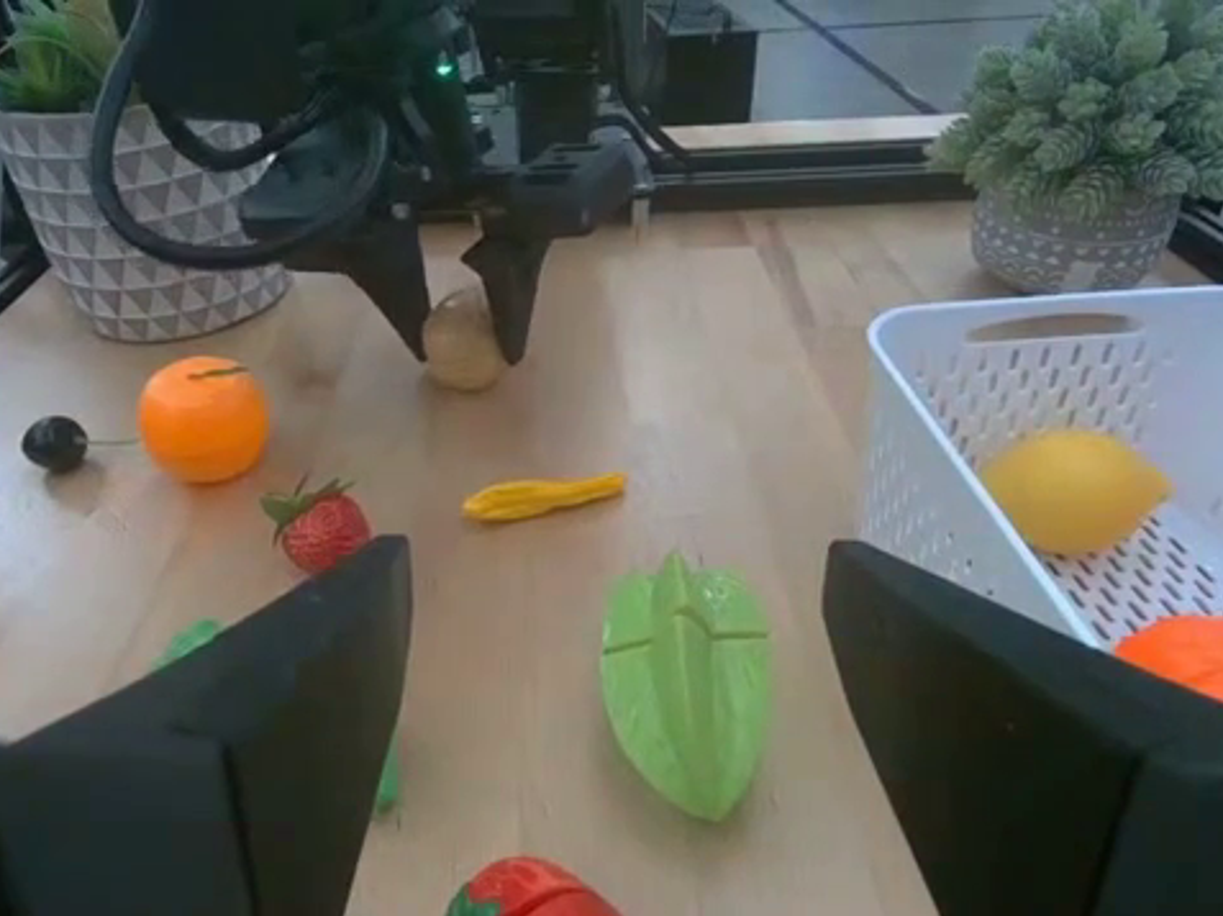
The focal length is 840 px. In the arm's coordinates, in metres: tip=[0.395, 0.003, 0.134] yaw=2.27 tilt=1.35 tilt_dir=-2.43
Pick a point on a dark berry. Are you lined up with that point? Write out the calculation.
Dark berry: pixel (55, 442)
Spot straight below the gripper: below the picture
Error right in the picture ≈ -0.231 m
Error up in the picture ≈ 0.227 m
Picture right, in the arm's axes = (cos(yaw), sin(yaw)) = (cos(2.27), sin(2.27)) = (-0.644, 0.765)
Picture up, in the arm's axes = (-sin(yaw), cos(yaw)) = (-0.765, -0.644)
Move = error right * picture right + error up * picture up = -0.231 * (-0.644, 0.765) + 0.227 * (-0.765, -0.644) = (-0.025, -0.323) m
New position = tip + move = (0.395, 0.003) + (-0.025, -0.323) = (0.370, -0.320) m
Length of the move = sqrt((-0.025)^2 + (-0.323)^2) = 0.324 m
Lined up (within 0.02 m)? 0.324 >= 0.02, so no
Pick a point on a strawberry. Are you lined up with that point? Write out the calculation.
Strawberry: pixel (319, 524)
Spot straight below the gripper: below the picture
Error right in the picture ≈ -0.096 m
Error up in the picture ≈ 0.156 m
Picture right, in the arm's axes = (cos(yaw), sin(yaw)) = (cos(2.27), sin(2.27)) = (-0.644, 0.765)
Picture up, in the arm's axes = (-sin(yaw), cos(yaw)) = (-0.765, -0.644)
Move = error right * picture right + error up * picture up = -0.096 * (-0.644, 0.765) + 0.156 * (-0.765, -0.644) = (-0.058, -0.174) m
New position = tip + move = (0.395, 0.003) + (-0.058, -0.174) = (0.337, -0.171) m
Length of the move = sqrt((-0.058)^2 + (-0.174)^2) = 0.183 m
Lined up (within 0.02 m)? 0.183 >= 0.02, so no
